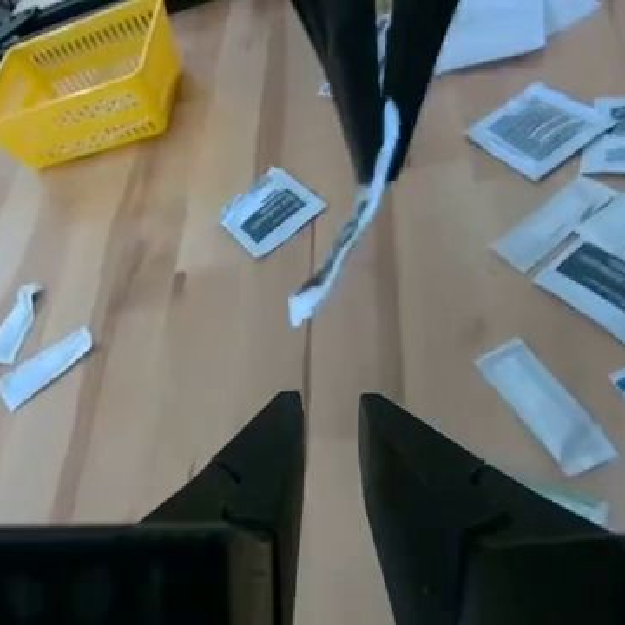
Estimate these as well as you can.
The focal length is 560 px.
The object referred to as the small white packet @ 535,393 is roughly 5.8 cm long.
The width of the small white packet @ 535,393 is 2.1 cm.
